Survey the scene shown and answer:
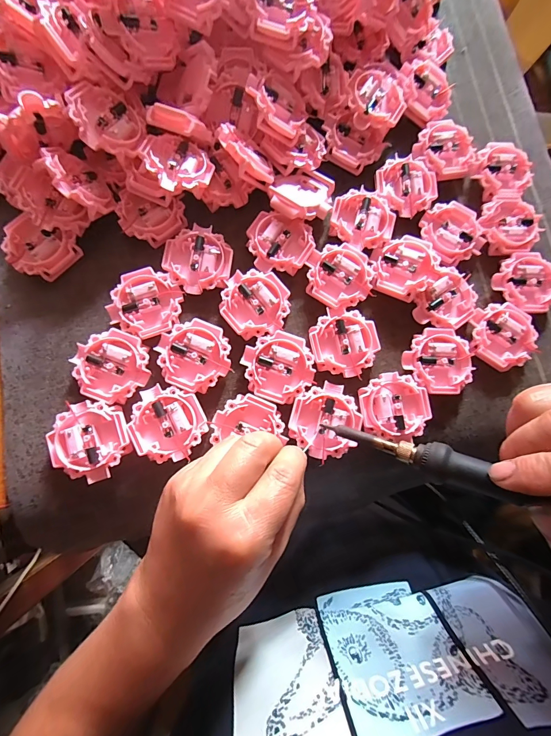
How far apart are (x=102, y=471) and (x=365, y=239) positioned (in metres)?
0.268

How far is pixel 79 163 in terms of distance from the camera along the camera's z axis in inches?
10.18

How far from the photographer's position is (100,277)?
0.271 metres

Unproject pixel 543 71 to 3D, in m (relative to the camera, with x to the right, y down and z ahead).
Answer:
(0.927, -1.024, 1.156)

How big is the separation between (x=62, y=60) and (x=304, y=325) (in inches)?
9.81

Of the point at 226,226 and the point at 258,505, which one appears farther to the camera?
the point at 226,226

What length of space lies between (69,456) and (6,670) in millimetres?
737

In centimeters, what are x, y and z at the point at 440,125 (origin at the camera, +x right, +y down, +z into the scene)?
(14.9, -21.7, 30.1)

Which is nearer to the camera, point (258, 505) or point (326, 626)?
point (258, 505)

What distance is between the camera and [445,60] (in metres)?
0.317

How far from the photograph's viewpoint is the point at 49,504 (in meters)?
0.242

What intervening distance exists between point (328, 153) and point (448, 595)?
36.6 centimetres

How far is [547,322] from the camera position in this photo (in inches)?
11.54

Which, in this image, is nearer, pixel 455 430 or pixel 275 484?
pixel 275 484

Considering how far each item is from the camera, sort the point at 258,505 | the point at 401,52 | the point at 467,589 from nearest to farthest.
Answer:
1. the point at 258,505
2. the point at 467,589
3. the point at 401,52

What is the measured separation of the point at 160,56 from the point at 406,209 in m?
0.225

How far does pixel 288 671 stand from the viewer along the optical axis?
0.215 m

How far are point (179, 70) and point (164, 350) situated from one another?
23.7cm

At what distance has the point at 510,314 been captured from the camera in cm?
27.2

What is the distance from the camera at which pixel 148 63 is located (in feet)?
0.813

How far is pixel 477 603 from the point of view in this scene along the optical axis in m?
0.239

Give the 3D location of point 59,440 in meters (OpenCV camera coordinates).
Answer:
(-0.150, 0.050, 0.233)

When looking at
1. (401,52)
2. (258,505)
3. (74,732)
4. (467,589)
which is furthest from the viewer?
(401,52)
